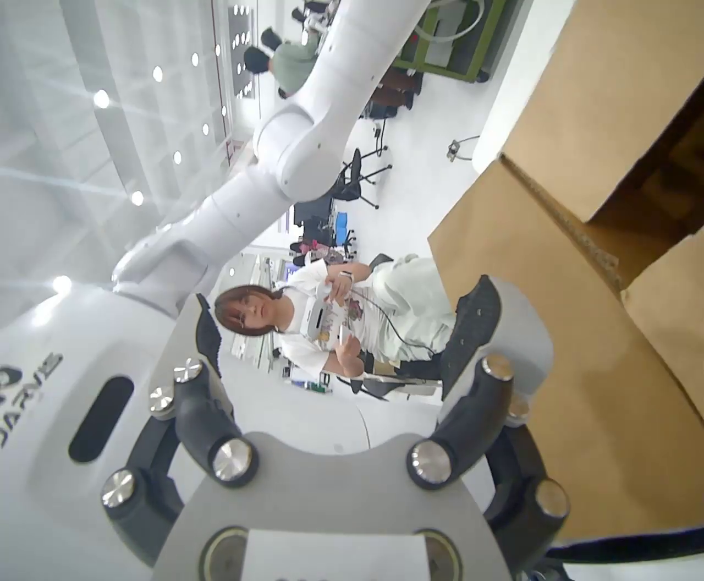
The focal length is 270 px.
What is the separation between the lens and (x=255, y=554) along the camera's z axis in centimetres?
4.4

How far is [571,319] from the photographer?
158 millimetres

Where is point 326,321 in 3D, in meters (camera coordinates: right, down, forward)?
(-0.051, 0.163, 1.009)

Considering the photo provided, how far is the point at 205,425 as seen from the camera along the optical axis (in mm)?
63

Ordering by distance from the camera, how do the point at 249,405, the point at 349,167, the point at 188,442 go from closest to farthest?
the point at 188,442, the point at 249,405, the point at 349,167

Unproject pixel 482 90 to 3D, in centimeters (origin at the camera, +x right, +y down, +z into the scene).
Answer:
(82.7, -108.4, 141.7)

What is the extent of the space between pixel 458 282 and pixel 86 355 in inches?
13.66

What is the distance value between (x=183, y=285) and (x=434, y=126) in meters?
2.262

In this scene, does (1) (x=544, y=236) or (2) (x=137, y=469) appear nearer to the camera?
(2) (x=137, y=469)

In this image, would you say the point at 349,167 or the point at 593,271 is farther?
the point at 349,167

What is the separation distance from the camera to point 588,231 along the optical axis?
0.163m

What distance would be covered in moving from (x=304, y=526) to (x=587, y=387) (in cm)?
18.3

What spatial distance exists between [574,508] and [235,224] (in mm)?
433

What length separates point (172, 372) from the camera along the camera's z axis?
0.081 m

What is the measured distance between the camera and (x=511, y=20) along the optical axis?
111.9 cm

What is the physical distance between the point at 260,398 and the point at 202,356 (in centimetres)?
24.4

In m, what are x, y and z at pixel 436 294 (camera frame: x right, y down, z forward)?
(0.272, 0.042, 0.732)

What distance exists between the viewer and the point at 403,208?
8.201ft

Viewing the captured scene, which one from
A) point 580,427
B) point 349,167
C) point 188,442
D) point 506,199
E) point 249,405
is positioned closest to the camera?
point 188,442

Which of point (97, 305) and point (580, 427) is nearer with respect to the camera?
point (580, 427)

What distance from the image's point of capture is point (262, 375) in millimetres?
324

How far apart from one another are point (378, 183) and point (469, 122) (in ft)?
6.534

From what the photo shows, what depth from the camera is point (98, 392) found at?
8.15 inches
